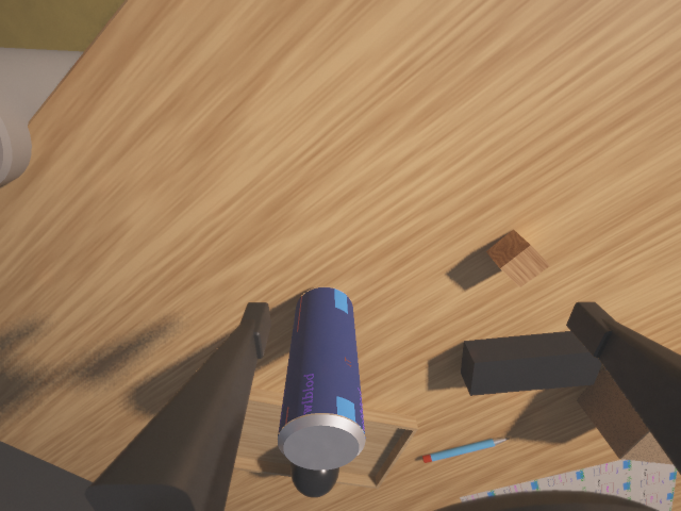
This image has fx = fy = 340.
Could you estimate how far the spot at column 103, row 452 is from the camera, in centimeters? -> 42.0 cm.
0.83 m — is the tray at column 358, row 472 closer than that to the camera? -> Yep.
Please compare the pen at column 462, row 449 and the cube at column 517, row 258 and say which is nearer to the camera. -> The cube.
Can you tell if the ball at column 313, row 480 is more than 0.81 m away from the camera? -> Nope.
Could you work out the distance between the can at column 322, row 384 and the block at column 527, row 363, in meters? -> 0.219 m.
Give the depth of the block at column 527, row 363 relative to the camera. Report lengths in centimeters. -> 32.0 cm.
